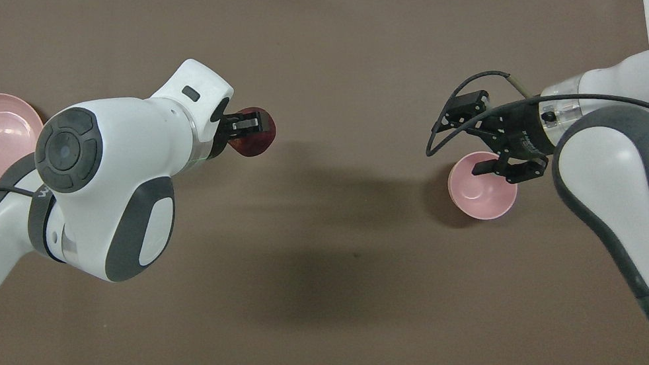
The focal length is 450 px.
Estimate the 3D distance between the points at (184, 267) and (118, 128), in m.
0.526
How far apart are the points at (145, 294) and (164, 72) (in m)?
0.420
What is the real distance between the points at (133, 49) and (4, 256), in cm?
53.4
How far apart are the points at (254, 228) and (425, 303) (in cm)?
34.7
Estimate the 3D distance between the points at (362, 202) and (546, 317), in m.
0.397
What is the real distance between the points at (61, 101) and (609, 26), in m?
1.102
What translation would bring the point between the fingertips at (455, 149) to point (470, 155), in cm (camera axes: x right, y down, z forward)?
9.3, 2.0, 16.4
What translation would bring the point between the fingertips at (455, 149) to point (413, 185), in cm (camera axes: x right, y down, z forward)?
-1.1, 7.8, 17.9
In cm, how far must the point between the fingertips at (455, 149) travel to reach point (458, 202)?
20.9
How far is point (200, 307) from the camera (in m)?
0.828
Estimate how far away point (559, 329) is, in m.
0.833
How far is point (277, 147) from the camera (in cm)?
87.8
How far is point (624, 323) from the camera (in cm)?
84.1
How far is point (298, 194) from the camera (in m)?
0.862
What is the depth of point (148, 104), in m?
0.445
